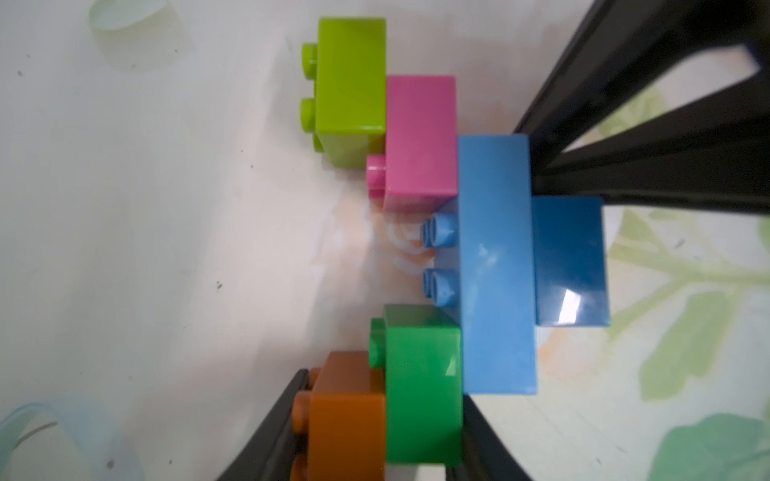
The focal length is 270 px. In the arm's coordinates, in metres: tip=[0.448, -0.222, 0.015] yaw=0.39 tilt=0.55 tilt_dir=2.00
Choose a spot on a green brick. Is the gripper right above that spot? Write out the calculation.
Green brick: pixel (343, 116)
Where the gripper would land: (377, 385)
Offset right in the image ≈ -0.009 m
Offset up in the image ≈ 0.084 m
Image right, in the arm's axes = (cos(yaw), sin(yaw)) = (cos(0.39), sin(0.39)) = (0.925, 0.380)
Image up, in the arm's axes = (-sin(yaw), cos(yaw)) = (-0.380, 0.925)
Move = offset right × image right + offset up × image up = -0.009 × (0.925, 0.380) + 0.084 × (-0.380, 0.925) = (-0.040, 0.074) m
Target = tip + move = (0.448, -0.222) + (-0.040, 0.074) = (0.408, -0.148) m
Distance to move = √((-0.040)² + 0.074²) = 0.084 m
Lined up (within 0.02 m)? 0.084 ≥ 0.02, so no
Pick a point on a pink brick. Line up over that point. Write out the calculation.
Pink brick: pixel (421, 127)
Where the gripper would land: (377, 385)
Offset right in the image ≈ 0.014 m
Offset up in the image ≈ 0.080 m
Image right, in the arm's axes = (cos(yaw), sin(yaw)) = (cos(0.39), sin(0.39)) = (0.925, 0.380)
Image up, in the arm's axes = (-sin(yaw), cos(yaw)) = (-0.380, 0.925)
Move = offset right × image right + offset up × image up = 0.014 × (0.925, 0.380) + 0.080 × (-0.380, 0.925) = (-0.017, 0.079) m
Target = tip + move = (0.448, -0.222) + (-0.017, 0.079) = (0.431, -0.143) m
Distance to move = √((-0.017)² + 0.079²) = 0.081 m
Already lined up (within 0.02 m)? 0.081 ≥ 0.02, so no
